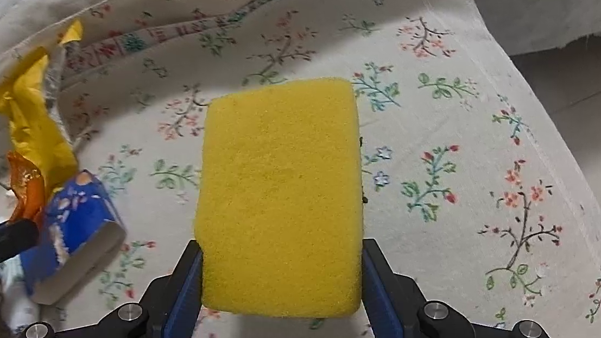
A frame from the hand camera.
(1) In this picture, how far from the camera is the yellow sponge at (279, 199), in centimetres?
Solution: It's about 10.9 centimetres away.
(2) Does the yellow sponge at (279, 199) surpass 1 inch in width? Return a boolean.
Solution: true
